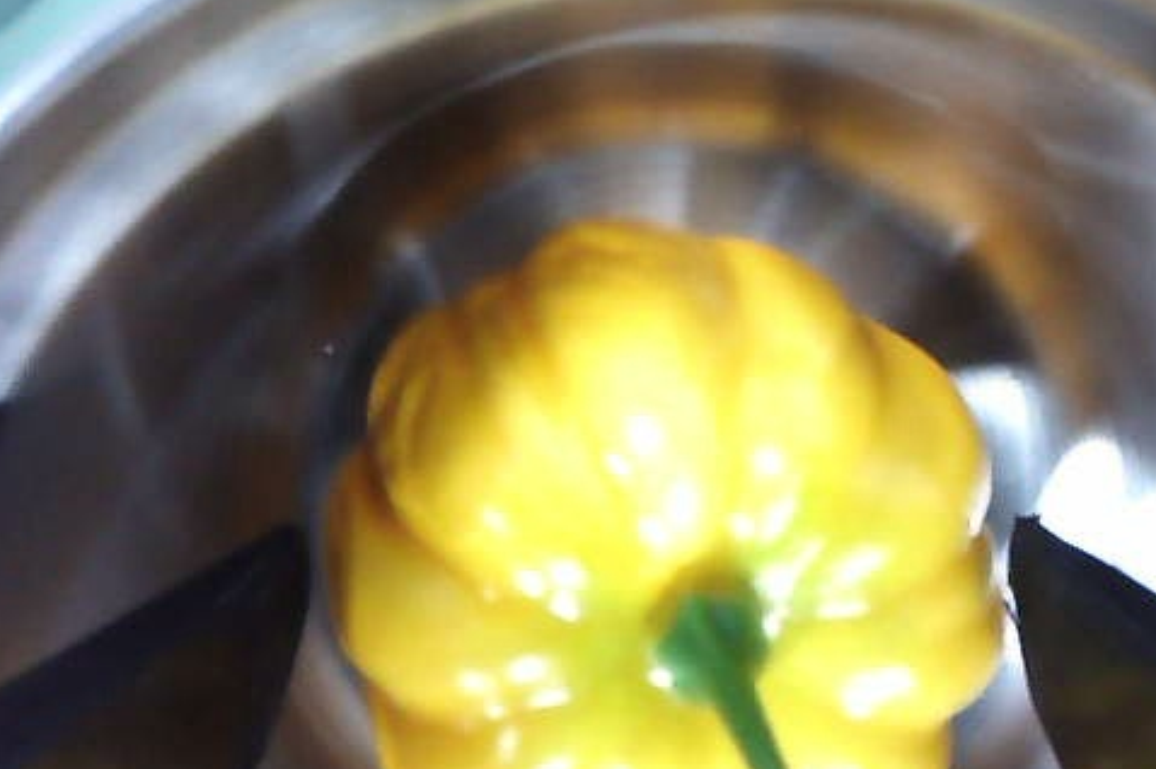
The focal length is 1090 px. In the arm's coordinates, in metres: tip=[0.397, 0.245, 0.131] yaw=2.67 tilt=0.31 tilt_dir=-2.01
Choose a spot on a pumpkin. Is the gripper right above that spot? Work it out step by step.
Pumpkin: at (668, 658)
Where the gripper would land: (666, 558)
Offset right in the image ≈ 0.001 m
Offset up in the image ≈ -0.004 m
Image right, in the arm's axes = (cos(yaw), sin(yaw)) = (cos(2.67), sin(2.67)) = (-0.891, 0.454)
Image up, in the arm's axes = (-sin(yaw), cos(yaw)) = (-0.454, -0.891)
Move = offset right × image right + offset up × image up = 0.001 × (-0.891, 0.454) + (-0.004) × (-0.454, -0.891) = (0.001, 0.004) m
Goal = tip + move = (0.397, 0.245) + (0.001, 0.004) = (0.398, 0.249) m
Distance to move = √(0.001² + 0.004²) = 0.004 m
Lined up (within 0.02 m)? 0.004 < 0.02, so yes
